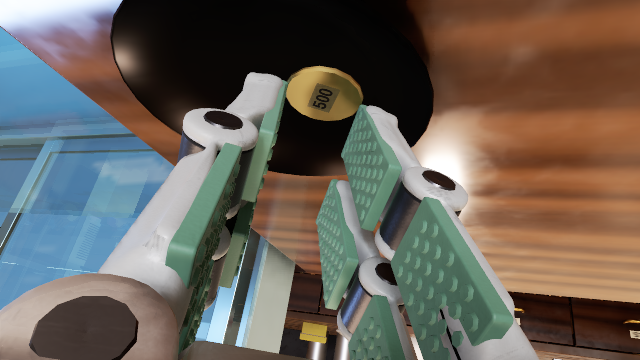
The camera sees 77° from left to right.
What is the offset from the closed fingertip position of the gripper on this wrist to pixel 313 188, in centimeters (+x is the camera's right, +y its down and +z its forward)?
(0.0, 0.6, 18.8)

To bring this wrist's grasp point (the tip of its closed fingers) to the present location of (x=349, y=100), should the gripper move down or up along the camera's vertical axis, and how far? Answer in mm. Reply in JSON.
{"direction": "up", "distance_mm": 27}

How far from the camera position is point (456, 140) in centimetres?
22.6

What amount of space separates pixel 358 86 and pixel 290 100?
0.025 metres

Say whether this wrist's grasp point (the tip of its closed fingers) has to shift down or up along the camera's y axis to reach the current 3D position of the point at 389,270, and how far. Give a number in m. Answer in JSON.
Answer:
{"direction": "down", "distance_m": 0.024}

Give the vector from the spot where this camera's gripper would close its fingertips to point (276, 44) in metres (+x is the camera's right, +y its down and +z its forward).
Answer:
(-0.014, -0.060, 0.048)

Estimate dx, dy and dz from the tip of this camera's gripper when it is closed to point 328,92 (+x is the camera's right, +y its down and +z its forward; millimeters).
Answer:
(8, -29, 2)

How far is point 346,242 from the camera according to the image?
0.116 meters

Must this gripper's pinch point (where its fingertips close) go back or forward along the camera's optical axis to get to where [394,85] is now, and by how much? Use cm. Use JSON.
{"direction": "forward", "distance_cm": 5.2}

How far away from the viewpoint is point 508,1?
143 millimetres

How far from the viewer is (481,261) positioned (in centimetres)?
7.0

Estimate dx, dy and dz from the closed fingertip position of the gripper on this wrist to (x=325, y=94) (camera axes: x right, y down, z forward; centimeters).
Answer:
(0.7, -2.9, 0.3)

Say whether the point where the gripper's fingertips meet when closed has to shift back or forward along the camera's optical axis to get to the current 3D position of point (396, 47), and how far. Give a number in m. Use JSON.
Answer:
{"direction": "forward", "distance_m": 0.025}

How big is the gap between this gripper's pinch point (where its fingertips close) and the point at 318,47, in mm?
74

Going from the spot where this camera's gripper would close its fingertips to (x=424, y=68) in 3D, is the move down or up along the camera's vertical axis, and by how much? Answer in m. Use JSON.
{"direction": "up", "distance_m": 0.044}

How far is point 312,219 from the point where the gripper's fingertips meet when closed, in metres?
0.256

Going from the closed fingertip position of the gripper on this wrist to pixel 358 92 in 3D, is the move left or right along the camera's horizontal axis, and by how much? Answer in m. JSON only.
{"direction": "right", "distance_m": 0.018}

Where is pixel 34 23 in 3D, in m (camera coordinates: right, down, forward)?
(-0.138, -0.076, 0.193)

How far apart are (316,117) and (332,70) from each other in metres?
0.024

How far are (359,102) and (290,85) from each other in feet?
0.077
